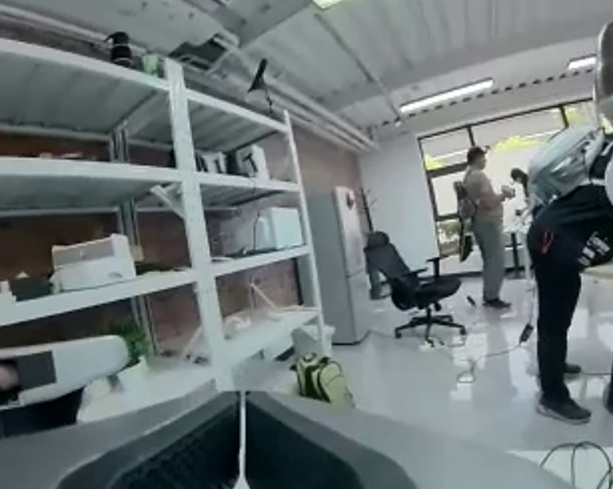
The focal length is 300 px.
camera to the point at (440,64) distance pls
around 3.295 meters
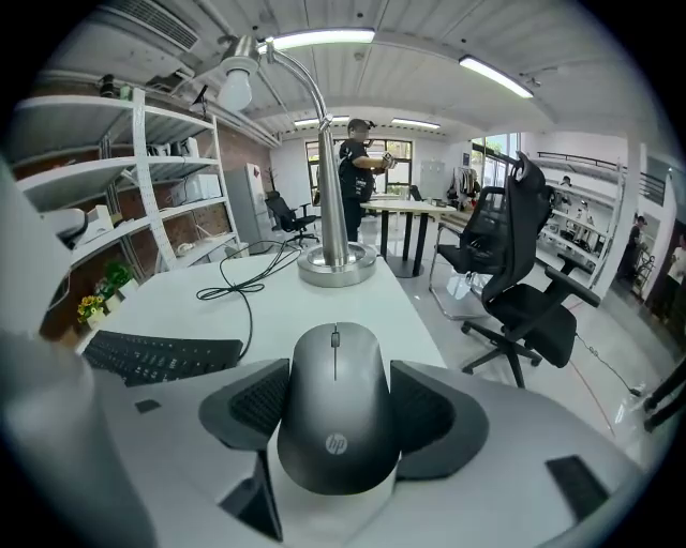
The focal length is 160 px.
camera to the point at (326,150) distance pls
around 0.217 meters
